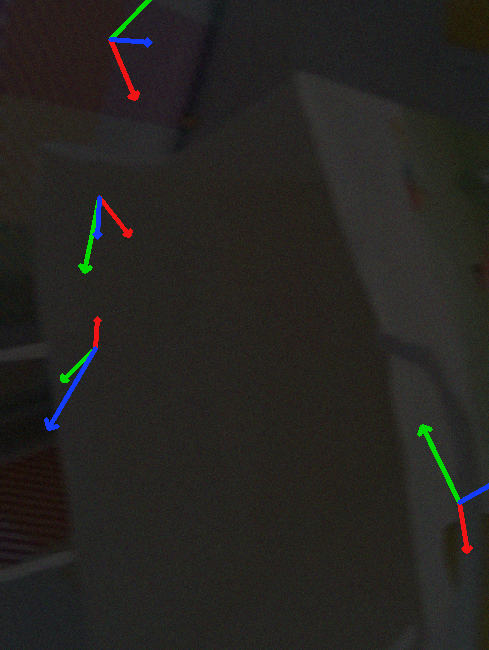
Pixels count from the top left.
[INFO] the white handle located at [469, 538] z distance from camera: 8.8 cm.
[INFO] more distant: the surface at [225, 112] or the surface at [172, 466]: The surface at [225, 112].
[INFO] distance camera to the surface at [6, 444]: 48.7 cm.
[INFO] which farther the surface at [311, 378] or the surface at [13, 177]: The surface at [13, 177].
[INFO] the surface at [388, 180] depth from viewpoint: 16.7 cm.
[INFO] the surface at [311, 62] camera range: 42.4 cm.
